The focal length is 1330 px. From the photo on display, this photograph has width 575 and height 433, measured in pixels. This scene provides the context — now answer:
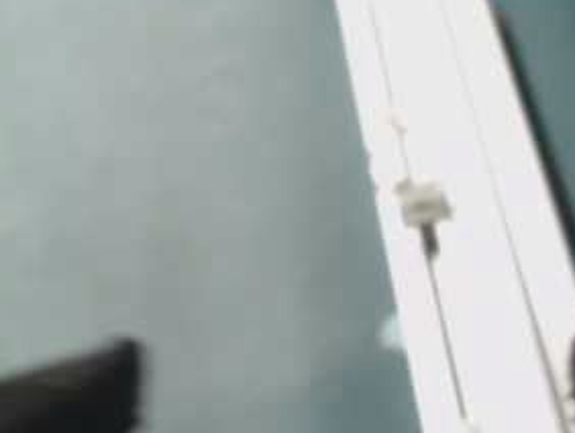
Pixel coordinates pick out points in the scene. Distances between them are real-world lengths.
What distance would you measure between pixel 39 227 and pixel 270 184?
103 mm

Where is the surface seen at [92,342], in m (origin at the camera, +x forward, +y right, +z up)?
(0.520, -0.076, -0.049)

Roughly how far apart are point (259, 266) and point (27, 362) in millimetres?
98

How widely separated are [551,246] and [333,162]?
127 millimetres

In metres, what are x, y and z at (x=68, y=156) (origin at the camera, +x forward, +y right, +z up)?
(0.607, -0.098, 0.027)

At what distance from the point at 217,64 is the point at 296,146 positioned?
0.258ft

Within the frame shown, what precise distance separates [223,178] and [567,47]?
0.157 m

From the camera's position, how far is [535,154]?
0.493 metres

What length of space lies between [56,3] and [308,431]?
329 mm

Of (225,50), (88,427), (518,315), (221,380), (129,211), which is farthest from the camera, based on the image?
(225,50)

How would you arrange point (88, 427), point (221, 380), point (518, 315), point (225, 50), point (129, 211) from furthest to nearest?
point (225, 50) → point (129, 211) → point (221, 380) → point (518, 315) → point (88, 427)

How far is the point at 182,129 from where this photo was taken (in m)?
0.599

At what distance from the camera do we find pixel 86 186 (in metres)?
0.589

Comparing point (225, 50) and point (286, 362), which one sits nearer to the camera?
point (286, 362)

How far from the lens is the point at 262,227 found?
53.9 cm

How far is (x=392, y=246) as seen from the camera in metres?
0.478

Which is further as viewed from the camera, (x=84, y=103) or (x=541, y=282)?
(x=84, y=103)

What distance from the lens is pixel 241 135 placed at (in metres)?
0.584

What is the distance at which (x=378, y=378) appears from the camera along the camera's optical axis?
0.467 meters

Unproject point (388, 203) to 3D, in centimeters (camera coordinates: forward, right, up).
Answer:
(48.7, 3.7, 0.5)

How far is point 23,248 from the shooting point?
0.571m

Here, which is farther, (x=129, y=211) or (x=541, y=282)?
(x=129, y=211)

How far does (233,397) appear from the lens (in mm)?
479
